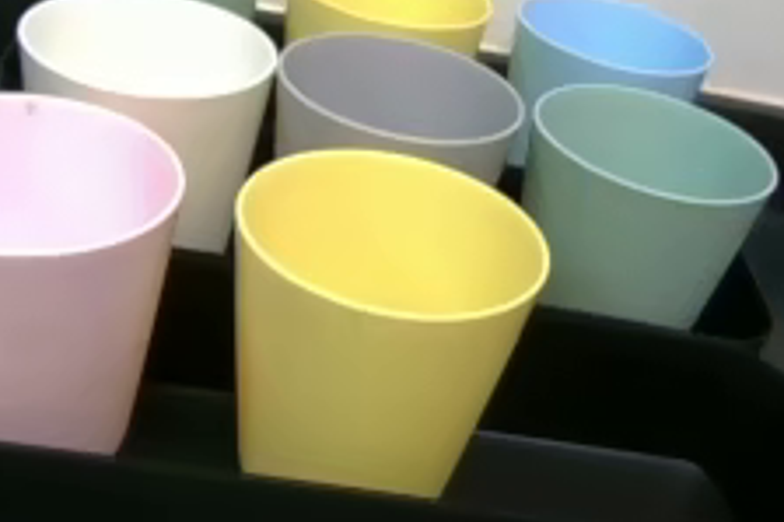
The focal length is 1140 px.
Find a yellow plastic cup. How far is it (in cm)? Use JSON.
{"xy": [390, 250], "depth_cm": 31.1}
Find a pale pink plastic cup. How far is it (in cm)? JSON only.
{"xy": [15, 190], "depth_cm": 29.6}
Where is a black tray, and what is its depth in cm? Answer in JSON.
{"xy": [638, 478], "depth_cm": 35.3}
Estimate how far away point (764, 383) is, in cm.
34.1
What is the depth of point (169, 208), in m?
0.261
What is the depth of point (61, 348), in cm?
25.7
